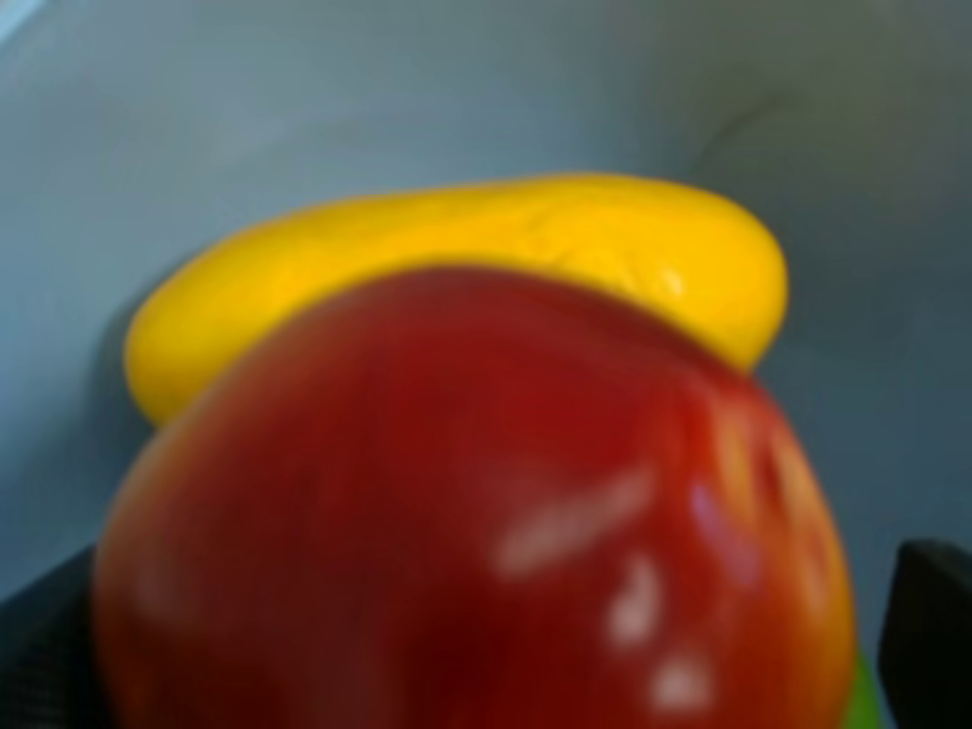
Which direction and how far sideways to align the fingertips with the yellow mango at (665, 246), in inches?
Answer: 1.1 in to the right
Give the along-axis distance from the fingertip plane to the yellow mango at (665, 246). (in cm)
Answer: Approximately 6.1 cm
